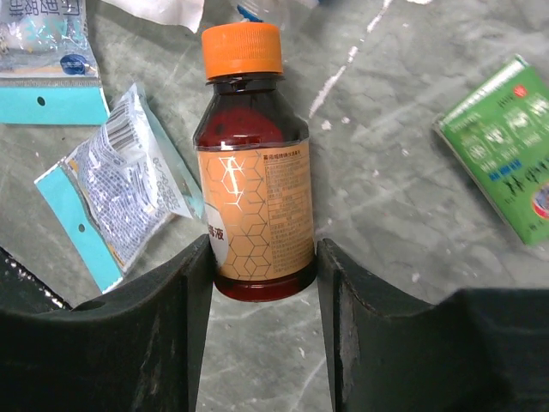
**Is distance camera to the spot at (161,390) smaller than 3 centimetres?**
No.

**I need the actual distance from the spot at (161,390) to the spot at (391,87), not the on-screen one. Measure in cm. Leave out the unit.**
13.3

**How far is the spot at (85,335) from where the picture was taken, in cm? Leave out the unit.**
4.9

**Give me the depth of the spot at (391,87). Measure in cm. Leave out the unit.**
13.9

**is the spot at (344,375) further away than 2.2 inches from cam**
Yes.

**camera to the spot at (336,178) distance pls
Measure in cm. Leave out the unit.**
15.5

